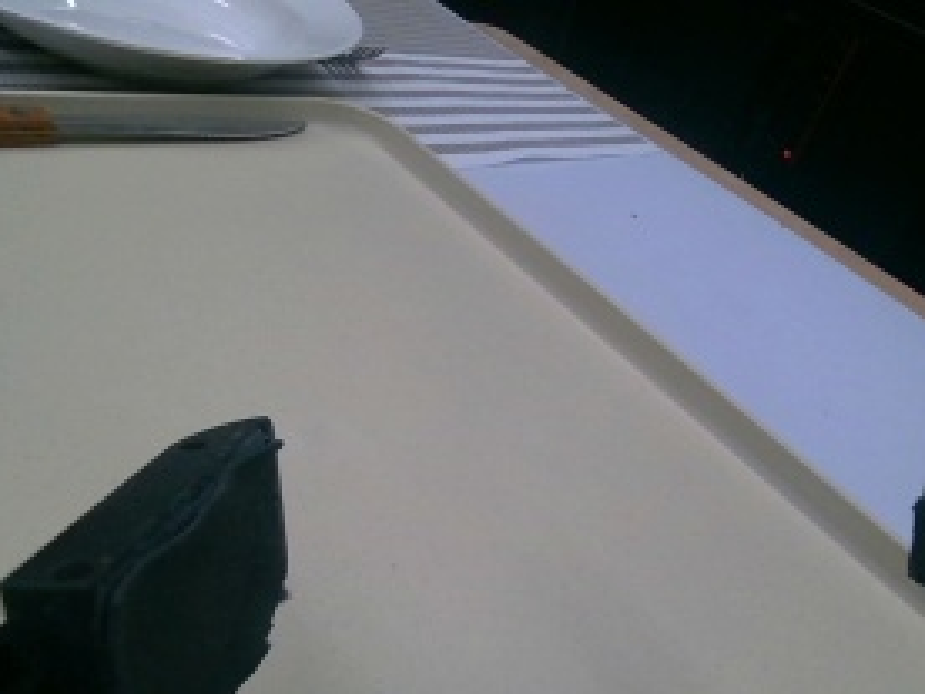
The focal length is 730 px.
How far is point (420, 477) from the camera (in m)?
0.204
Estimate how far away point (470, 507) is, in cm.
20.2
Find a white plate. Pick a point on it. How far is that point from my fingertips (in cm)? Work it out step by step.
Where the fingertips would meet: pixel (592, 444), depth ≈ 11.2 cm
White plate: pixel (313, 35), depth ≈ 37.5 cm
Ahead = object depth − fingertip depth = 37.5 − 11.2 = 26.3 cm
Right of the fingertips ≈ -12.3 cm
Down from the fingertips ≈ -19.6 cm
Straight-line distance = √(ahead² + right² + down²) = √(26.3² + (-12.3)² + (-19.6)²) = 35.0 cm
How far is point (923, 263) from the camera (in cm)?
161.6
